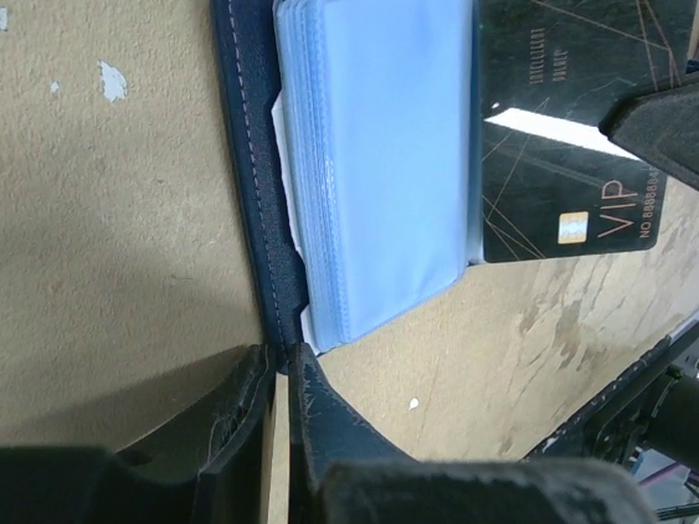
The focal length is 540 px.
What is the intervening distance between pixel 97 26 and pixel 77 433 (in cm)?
8.9

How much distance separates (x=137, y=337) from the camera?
0.402 feet

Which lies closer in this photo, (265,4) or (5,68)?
(5,68)

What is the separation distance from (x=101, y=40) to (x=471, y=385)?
0.20 m

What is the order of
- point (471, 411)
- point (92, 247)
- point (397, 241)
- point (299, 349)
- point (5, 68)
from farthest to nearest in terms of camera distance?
1. point (471, 411)
2. point (397, 241)
3. point (299, 349)
4. point (92, 247)
5. point (5, 68)

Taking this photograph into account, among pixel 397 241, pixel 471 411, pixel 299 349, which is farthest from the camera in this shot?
pixel 471 411

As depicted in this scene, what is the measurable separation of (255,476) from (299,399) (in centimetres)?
1.7

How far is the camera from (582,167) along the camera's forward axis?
16.8cm

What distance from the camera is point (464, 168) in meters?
0.17

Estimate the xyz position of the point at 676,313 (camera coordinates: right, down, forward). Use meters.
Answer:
(0.258, 0.041, 0.440)

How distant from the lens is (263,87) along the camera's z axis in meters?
0.12

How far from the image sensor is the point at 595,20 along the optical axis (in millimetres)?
151

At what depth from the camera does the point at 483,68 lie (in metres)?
0.15

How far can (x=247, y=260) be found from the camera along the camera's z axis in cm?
13.7

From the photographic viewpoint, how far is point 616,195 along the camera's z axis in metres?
0.17

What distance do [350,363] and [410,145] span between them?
0.08 metres

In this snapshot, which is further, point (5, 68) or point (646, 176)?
point (646, 176)

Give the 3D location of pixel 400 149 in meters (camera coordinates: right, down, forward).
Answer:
(0.013, -0.030, 0.144)

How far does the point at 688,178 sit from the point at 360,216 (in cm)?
9.5

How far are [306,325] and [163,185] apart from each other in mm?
55

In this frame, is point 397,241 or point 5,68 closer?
point 5,68

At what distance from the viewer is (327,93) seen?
0.12 m

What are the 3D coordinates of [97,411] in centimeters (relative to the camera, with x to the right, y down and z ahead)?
(-6.0, 3.6, 12.2)
